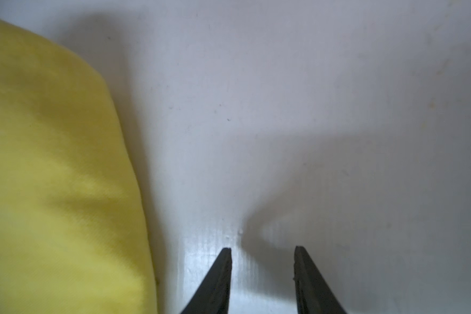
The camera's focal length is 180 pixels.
Relative to my fingers, the bright yellow cotton trousers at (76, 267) are on my left.
In the tool frame, the up-or-down offset from the tool line to the bright yellow cotton trousers is 0.2 inches down.
